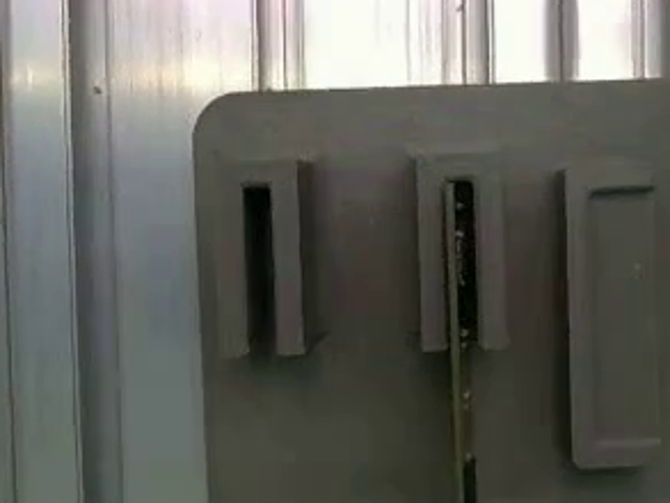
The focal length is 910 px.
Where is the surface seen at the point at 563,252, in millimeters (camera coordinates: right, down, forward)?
(45, 0, 174)

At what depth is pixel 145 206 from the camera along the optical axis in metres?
0.195

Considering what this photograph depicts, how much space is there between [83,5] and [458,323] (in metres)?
0.105

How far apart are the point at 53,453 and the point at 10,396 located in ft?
0.051

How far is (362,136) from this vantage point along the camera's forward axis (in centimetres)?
18.1

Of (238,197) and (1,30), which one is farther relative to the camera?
(1,30)

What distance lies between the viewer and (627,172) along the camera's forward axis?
0.169 metres

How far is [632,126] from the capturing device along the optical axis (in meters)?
0.176

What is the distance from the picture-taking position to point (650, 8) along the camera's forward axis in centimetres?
18.4

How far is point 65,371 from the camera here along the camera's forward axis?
199 mm

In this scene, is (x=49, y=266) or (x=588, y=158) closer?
(x=588, y=158)

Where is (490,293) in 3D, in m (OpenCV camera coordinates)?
(0.028, 0.008, 0.162)

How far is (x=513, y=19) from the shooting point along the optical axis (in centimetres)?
18.6

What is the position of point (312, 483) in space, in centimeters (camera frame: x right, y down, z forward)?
(-0.4, 4.7, 18.7)

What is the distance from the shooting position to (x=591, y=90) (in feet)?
0.579

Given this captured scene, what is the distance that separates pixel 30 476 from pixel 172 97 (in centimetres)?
8.7

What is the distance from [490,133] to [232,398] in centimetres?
7.5

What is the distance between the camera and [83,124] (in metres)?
0.196

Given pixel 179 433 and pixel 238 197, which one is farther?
pixel 179 433

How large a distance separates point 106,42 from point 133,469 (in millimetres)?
91

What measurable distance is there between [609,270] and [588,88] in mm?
37
